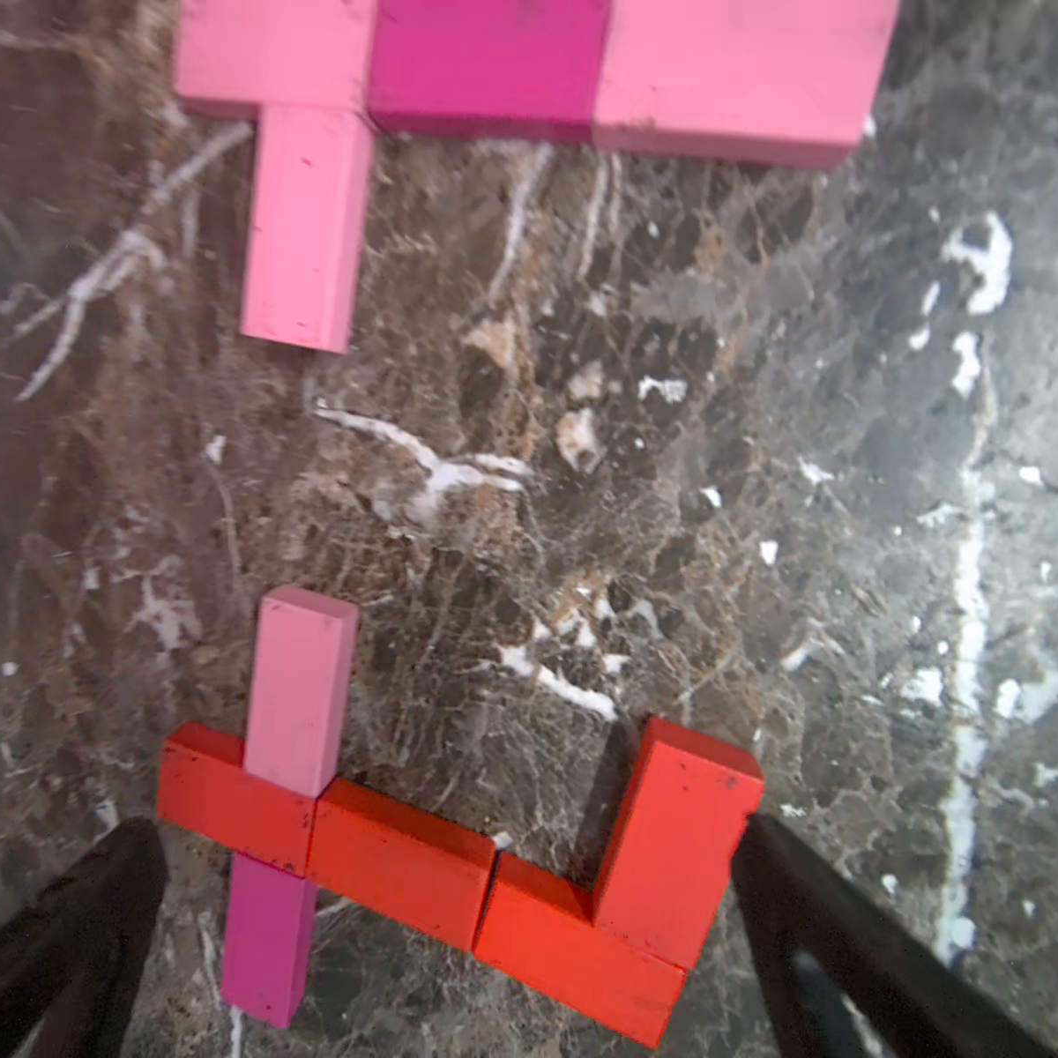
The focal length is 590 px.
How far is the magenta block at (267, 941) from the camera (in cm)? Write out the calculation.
True size: about 3.2 cm
Edges: (225, 937), (311, 946)
Apparent size = sqrt((311 - 225)^2 + (946 - 937)^2) = 86 px
Depth = focal length * true size / apparent size = 590 * 3.2 / 86 = 22.0 cm
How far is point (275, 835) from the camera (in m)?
0.21
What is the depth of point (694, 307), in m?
0.16
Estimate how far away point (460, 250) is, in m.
0.17
